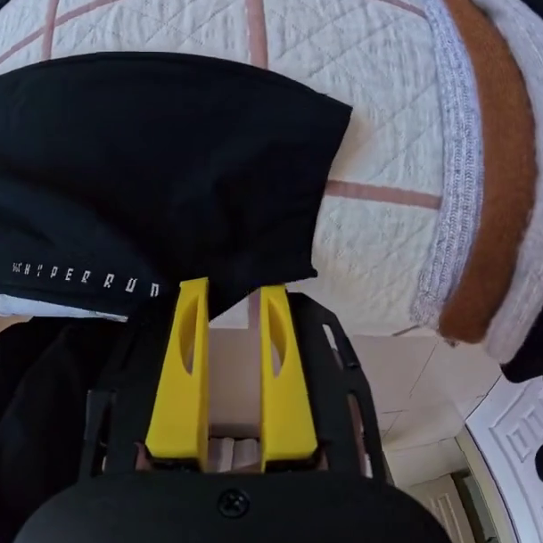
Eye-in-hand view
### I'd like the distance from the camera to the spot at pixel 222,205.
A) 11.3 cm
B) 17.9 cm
B)

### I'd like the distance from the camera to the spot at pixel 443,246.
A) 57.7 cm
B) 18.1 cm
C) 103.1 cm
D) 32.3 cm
B)

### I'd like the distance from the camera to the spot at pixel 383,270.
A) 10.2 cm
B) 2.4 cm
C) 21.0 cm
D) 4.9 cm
C)

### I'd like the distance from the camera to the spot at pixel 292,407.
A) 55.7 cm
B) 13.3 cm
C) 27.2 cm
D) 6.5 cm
D)

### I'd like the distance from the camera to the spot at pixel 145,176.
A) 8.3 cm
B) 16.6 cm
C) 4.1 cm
B)

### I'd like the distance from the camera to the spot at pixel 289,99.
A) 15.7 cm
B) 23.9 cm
A)

